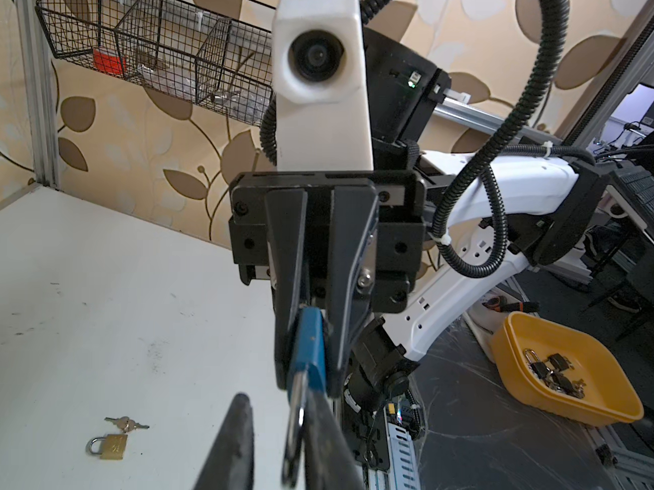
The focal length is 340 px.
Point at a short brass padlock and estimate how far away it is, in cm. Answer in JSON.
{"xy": [116, 440], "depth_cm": 42.1}
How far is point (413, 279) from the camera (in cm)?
17.7
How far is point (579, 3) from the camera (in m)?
0.531
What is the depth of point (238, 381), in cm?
52.8
